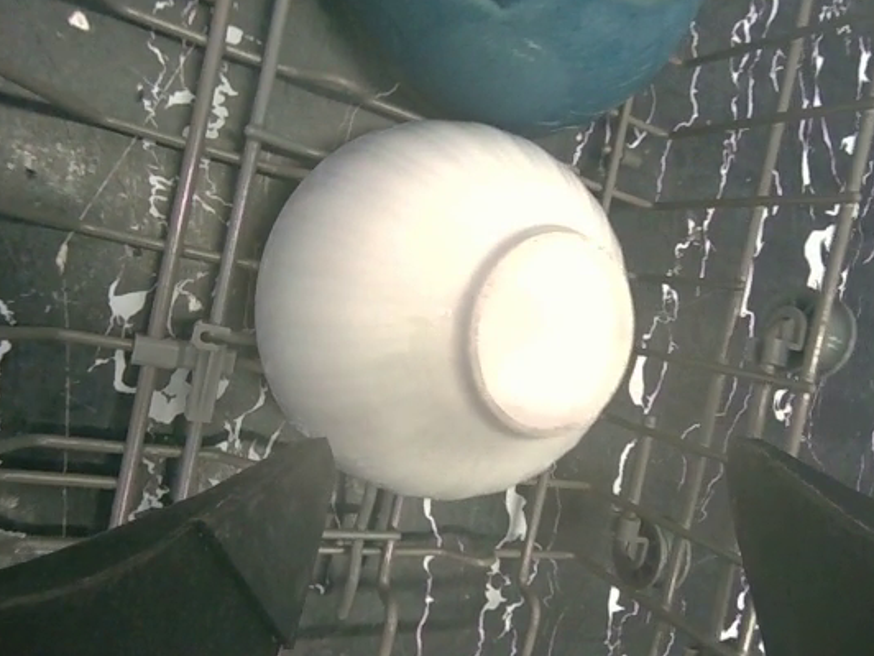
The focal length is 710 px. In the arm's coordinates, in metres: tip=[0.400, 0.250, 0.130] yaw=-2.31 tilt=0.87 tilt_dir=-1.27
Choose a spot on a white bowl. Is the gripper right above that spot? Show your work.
White bowl: at (447, 308)
Going straight down, the gripper lands at: (454, 418)
Gap right in the picture ≈ -0.002 m
Gap up in the picture ≈ 0.028 m
Picture right, in the arm's axes = (cos(yaw), sin(yaw)) = (cos(-2.31), sin(-2.31)) = (-0.674, -0.739)
Picture up, in the arm's axes = (-sin(yaw), cos(yaw)) = (0.739, -0.674)
Move = gap right * picture right + gap up * picture up = -0.002 * (-0.674, -0.739) + 0.028 * (0.739, -0.674) = (0.022, -0.017) m
Target = tip + move = (0.400, 0.250) + (0.022, -0.017) = (0.422, 0.233) m
Length of the move = sqrt(0.022^2 + (-0.017)^2) = 0.028 m
Lined up (within 0.02 m)? 0.028 >= 0.02, so no
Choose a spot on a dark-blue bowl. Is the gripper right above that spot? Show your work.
Dark-blue bowl: at (524, 53)
Going straight down, the gripper lands at: (454, 418)
Gap right in the picture ≈ 0.030 m
Gap up in the picture ≈ 0.095 m
Picture right, in the arm's axes = (cos(yaw), sin(yaw)) = (cos(-2.31), sin(-2.31)) = (-0.674, -0.739)
Picture up, in the arm's axes = (-sin(yaw), cos(yaw)) = (0.739, -0.674)
Move = gap right * picture right + gap up * picture up = 0.030 * (-0.674, -0.739) + 0.095 * (0.739, -0.674) = (0.050, -0.086) m
Target = tip + move = (0.400, 0.250) + (0.050, -0.086) = (0.450, 0.164) m
Length of the move = sqrt(0.050^2 + (-0.086)^2) = 0.099 m
Lined up (within 0.02 m)? 0.099 >= 0.02, so no
